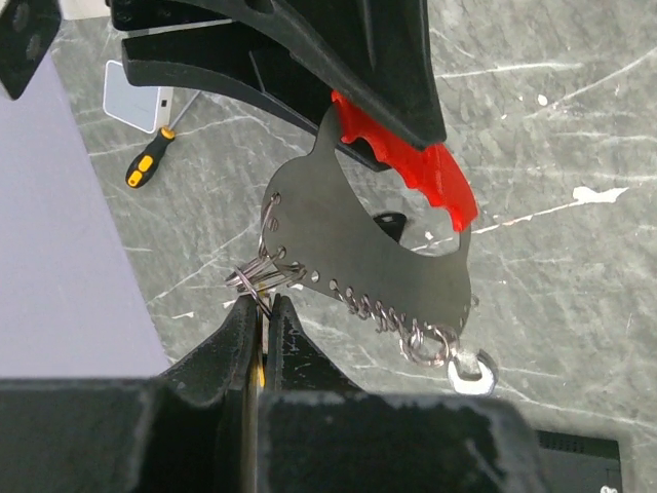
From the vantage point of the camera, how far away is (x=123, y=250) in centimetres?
64.9

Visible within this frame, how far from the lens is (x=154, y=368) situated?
2.119 feet

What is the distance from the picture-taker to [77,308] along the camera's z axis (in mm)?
572

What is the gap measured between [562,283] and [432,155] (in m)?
0.245

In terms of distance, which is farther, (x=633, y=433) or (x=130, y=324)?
(x=130, y=324)

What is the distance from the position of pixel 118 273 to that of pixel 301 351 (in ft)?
2.051

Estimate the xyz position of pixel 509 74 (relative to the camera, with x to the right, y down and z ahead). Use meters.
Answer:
(0.142, -0.136, 0.364)

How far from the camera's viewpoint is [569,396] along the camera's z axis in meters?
0.400

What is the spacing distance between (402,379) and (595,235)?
22.6cm

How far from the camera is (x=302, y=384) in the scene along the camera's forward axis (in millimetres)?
76

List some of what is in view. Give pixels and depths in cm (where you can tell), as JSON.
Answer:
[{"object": "ring", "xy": [261, 275]}, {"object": "flat silvery holed plate", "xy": [347, 241], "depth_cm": 15.9}, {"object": "thin brass-yellow key", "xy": [258, 373]}]

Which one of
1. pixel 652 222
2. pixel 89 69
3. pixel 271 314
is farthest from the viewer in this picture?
pixel 89 69

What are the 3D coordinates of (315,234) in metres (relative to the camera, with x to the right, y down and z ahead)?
(-0.005, -0.004, 0.150)

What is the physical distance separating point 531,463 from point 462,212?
7.63 inches

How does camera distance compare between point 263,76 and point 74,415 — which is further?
point 263,76

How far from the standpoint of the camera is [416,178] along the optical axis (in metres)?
0.196

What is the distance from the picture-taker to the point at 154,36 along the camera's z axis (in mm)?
168

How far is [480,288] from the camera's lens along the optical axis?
1.357ft
